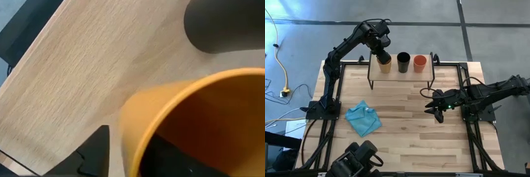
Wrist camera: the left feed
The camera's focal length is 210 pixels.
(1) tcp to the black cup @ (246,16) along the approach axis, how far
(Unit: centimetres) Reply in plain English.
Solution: In the pointing direction, the distance still to close between the jaws and the black cup @ (246,16) is 3.0 cm.
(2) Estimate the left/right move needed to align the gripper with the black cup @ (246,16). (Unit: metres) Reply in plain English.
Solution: To be in line with the black cup @ (246,16), the fingertips should slide 0.069 m to the right.
